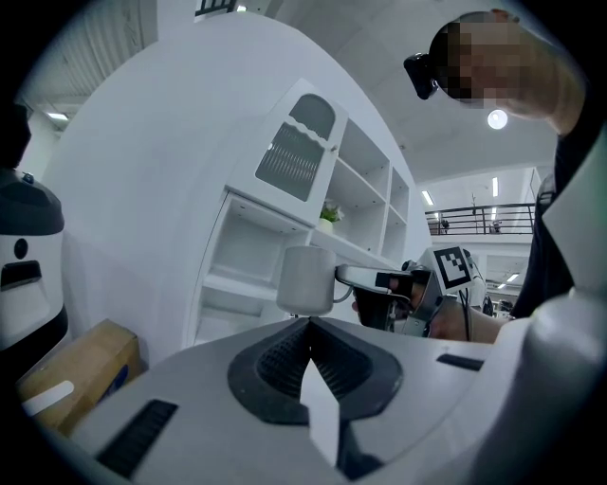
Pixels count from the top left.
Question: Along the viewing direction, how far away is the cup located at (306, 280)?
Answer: about 0.196 metres

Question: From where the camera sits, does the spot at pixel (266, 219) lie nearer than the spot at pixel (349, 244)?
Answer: yep

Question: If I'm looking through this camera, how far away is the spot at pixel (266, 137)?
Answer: about 0.378 metres

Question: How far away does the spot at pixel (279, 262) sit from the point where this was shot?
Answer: about 0.614 metres

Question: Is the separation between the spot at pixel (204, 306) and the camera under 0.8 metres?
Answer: yep

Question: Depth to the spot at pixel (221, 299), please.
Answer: about 0.533 metres

